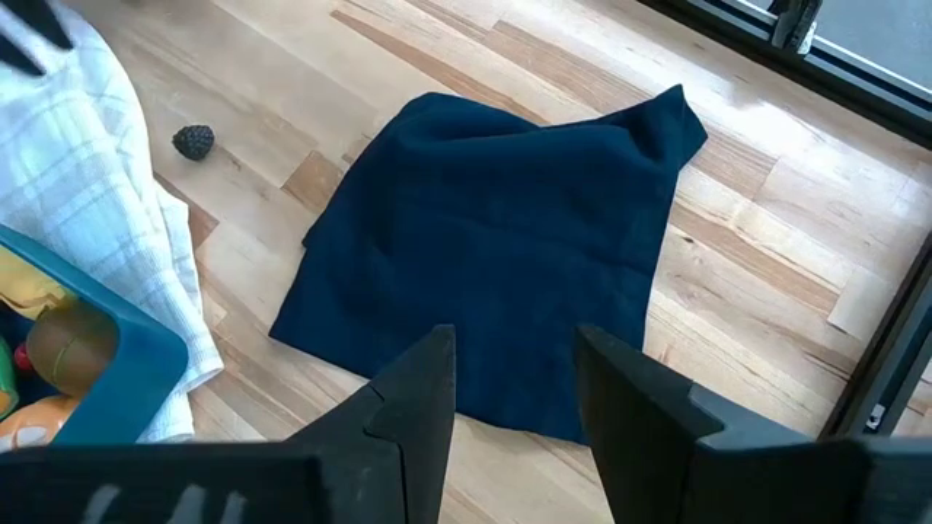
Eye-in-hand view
Prompt: how far ahead along the gripper direction is the dark berry at <192, 140>
Use cm. Reply in plain English.
Response: About 25cm, forward only.

Prompt: distance from camera to the navy cloth at <487, 232>, in cm? Reply in plain English.
Response: Looks like 31cm.

Prompt: To aim straight at the dark berry at <192, 140>, how far up or down in the end effector's frame should the gripper travel, in cm? Reply in plain English.
Response: The dark berry at <192, 140> is 2cm up.

Prompt: which way to nudge the arm for the dark berry at <192, 140>, left or right
Reply in plain English.
Response: Hmm, left.

